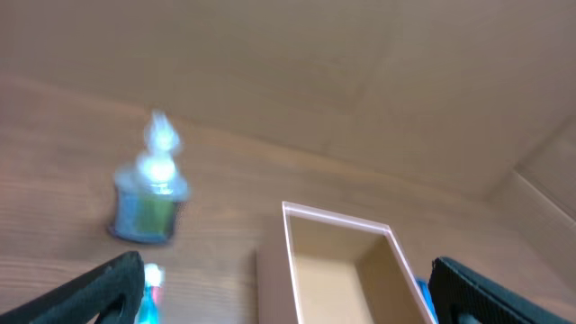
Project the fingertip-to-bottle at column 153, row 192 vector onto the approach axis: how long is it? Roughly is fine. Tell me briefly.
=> About 21 centimetres.
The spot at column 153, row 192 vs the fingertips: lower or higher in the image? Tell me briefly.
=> In the image, the spot at column 153, row 192 appears higher than the fingertips.
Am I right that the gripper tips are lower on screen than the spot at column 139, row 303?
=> No.
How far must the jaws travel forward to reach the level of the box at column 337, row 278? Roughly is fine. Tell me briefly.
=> It's 27 centimetres.
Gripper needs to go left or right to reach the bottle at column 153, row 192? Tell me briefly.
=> Left, I think.
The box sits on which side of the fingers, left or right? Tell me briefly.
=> Right, no doubt.
